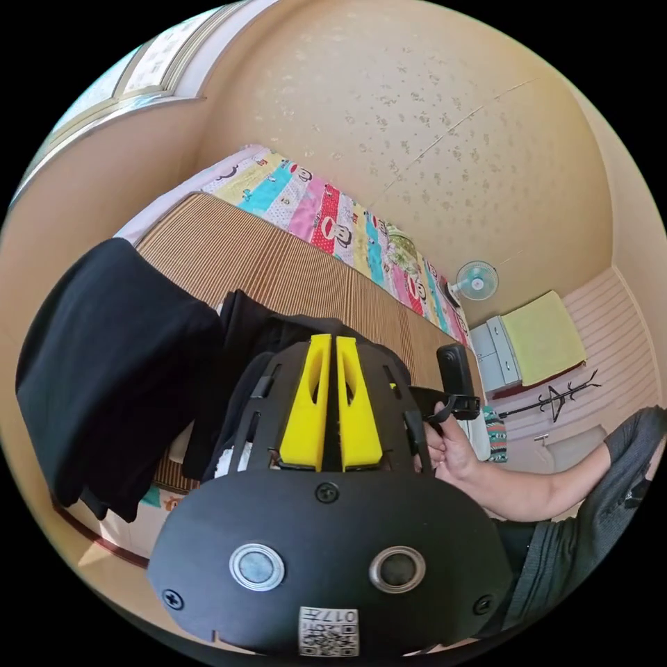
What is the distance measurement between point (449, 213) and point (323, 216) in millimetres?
1236

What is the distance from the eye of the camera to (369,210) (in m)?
1.477

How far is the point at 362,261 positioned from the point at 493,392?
2.766 metres

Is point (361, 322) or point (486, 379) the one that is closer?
point (361, 322)

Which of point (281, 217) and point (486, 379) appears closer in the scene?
point (281, 217)

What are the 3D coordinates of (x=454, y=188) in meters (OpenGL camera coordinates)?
(0.997, 1.297, -1.160)

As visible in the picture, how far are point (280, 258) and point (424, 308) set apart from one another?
41.96 inches

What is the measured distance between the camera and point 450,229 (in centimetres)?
150.5

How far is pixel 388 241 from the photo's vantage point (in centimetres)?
145.6

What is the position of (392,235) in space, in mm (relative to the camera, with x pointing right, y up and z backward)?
(464, 892, -1465)

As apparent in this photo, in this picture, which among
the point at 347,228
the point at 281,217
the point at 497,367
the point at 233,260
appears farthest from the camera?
the point at 497,367

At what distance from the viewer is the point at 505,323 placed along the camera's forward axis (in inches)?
91.62

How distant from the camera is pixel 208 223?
571 millimetres

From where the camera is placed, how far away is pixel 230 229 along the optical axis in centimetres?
62.0

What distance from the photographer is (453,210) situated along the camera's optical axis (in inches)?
52.44

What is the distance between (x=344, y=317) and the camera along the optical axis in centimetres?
79.8

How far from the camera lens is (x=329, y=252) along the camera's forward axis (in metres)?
0.909

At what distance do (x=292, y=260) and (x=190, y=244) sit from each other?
401 mm

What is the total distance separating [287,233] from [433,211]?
1.416 m

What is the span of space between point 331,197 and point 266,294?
1078mm

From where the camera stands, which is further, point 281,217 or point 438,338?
point 438,338

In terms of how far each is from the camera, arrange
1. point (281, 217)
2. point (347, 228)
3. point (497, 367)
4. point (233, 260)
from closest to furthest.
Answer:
1. point (233, 260)
2. point (281, 217)
3. point (347, 228)
4. point (497, 367)

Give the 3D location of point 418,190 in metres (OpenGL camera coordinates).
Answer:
(0.683, 1.265, -1.257)
